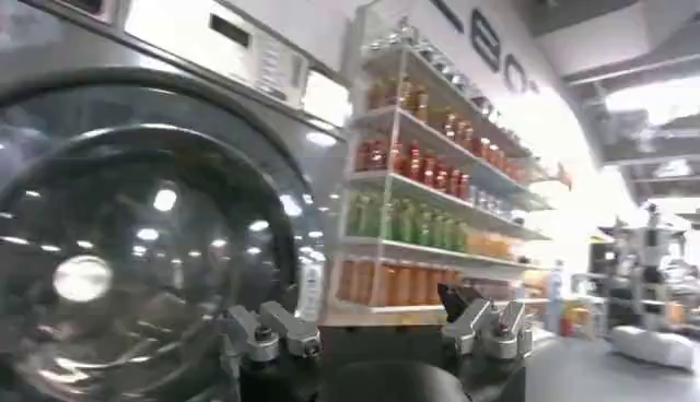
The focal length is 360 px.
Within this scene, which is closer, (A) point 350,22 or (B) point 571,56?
(A) point 350,22

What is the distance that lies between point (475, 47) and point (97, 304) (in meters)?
3.45

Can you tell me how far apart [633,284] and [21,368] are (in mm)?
4356

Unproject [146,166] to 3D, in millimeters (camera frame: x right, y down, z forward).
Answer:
(-280, -56, 484)

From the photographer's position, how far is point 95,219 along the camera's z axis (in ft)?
1.48

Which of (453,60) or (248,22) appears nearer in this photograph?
(248,22)

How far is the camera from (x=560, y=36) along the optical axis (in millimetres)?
4251

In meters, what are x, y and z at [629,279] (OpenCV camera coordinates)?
(2.675, 0.686, 3.481)

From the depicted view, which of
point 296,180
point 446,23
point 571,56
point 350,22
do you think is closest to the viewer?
point 296,180

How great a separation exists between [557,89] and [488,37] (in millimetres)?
2161

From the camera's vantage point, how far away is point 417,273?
6.519 feet

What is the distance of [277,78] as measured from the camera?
0.63 metres

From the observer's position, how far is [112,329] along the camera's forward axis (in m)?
0.47

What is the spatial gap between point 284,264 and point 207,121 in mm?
275

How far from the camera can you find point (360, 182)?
185.4cm

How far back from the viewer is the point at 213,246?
1.924ft

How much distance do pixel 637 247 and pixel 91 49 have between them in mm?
4302

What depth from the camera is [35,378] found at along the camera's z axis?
41.1cm

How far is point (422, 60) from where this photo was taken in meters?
1.84

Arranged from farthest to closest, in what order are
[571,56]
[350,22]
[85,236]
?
[571,56]
[350,22]
[85,236]

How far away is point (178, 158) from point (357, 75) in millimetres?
1583

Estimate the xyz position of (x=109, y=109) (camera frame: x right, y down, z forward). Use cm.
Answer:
(-31.0, -12.5, 45.5)

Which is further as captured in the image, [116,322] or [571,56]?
[571,56]
